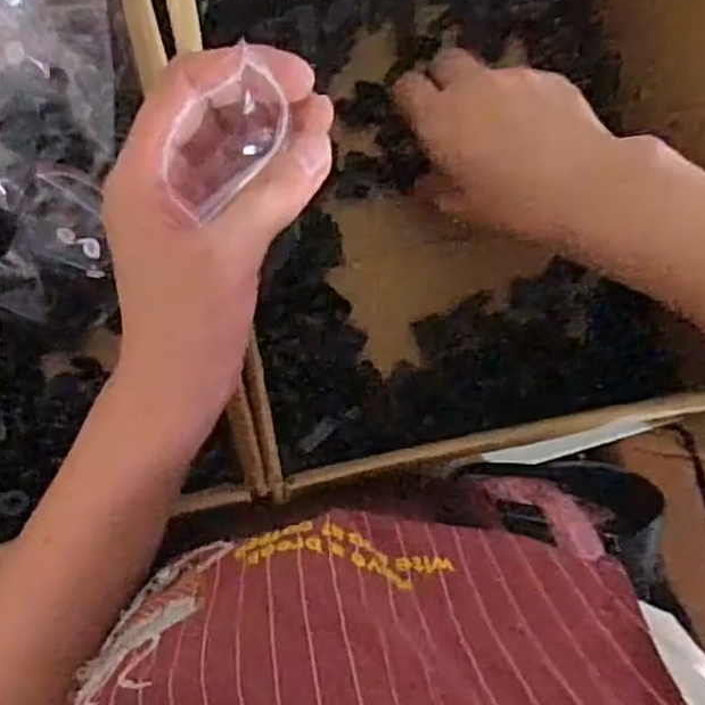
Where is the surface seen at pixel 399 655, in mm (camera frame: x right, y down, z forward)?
(14, 92, 226)

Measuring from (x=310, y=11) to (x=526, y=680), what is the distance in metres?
0.38

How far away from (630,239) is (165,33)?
233 mm

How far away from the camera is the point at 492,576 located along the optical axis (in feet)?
0.92

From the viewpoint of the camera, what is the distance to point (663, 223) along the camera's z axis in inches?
15.08

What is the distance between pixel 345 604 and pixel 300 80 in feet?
0.61

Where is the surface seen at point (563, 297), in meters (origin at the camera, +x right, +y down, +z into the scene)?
(0.120, -0.027, 0.503)

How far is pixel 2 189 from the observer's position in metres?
0.41

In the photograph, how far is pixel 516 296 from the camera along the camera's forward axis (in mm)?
502

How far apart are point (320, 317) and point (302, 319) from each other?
0.059 feet

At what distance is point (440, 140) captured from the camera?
419mm

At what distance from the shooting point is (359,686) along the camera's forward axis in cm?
20.9

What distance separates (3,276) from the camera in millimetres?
418

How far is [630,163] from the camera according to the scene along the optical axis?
0.38m

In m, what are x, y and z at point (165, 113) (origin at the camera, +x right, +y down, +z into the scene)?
(-0.069, -0.084, 0.285)

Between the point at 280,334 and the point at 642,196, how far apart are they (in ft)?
0.61

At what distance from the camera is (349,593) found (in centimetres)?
24.6
